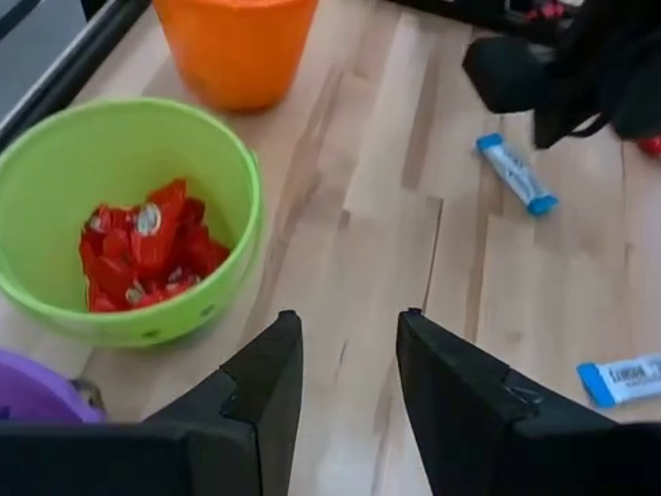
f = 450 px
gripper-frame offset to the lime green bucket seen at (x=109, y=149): 0.144 metres left, 0.019 metres up, 0.203 metres forward.
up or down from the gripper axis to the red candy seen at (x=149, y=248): Down.
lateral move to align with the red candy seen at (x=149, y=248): 0.115 metres left.
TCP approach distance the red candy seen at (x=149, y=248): 0.173 metres.
